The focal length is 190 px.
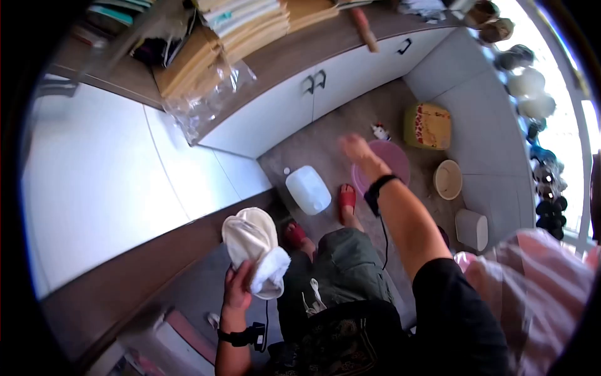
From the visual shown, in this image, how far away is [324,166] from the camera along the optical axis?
1.153 meters

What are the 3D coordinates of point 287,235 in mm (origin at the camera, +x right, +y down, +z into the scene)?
(-141, 231, 1133)

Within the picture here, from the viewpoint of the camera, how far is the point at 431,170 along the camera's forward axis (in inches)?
43.36

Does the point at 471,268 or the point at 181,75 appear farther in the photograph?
the point at 181,75

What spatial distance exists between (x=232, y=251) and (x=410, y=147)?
3.779ft

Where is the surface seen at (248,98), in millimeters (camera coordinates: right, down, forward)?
(-155, -246, 415)

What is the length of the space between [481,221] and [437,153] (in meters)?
0.572

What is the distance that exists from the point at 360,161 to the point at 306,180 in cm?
45.0

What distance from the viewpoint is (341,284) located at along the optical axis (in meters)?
0.519

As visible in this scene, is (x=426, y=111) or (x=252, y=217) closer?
(x=252, y=217)

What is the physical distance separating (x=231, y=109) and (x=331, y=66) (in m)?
0.326

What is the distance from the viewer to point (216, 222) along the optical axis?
0.378 meters

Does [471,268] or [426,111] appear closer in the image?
[471,268]

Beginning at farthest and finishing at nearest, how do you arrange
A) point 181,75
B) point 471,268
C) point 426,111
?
point 426,111
point 181,75
point 471,268

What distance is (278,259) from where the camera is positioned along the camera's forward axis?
368mm

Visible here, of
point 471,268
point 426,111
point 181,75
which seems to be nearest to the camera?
point 471,268

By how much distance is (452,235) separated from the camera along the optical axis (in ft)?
3.907

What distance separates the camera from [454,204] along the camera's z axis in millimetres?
1156

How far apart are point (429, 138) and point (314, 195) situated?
765 mm

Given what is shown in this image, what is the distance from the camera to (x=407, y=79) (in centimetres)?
94.1

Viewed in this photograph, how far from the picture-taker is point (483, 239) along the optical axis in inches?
35.80

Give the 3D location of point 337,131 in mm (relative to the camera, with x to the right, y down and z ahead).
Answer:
(161, -406, 1131)

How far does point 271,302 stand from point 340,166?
2.752ft
